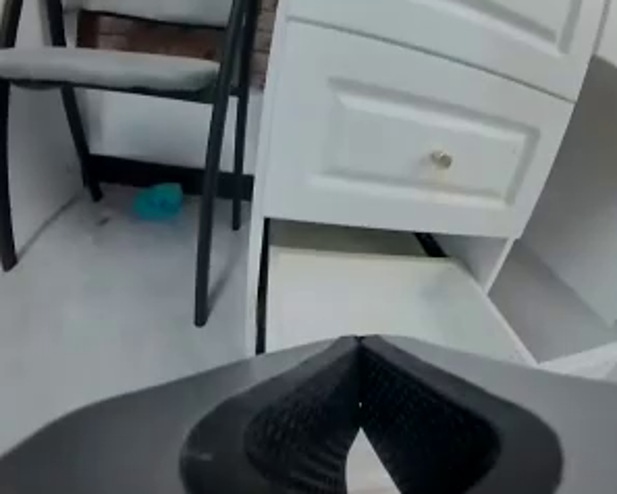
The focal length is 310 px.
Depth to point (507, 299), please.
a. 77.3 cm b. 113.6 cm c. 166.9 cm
a
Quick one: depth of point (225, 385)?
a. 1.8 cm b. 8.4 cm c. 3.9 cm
b
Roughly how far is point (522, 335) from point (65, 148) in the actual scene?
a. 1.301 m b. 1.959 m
a
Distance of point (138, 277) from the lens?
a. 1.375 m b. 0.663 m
b
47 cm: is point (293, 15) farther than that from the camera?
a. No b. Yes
a
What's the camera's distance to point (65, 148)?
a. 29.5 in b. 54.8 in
a
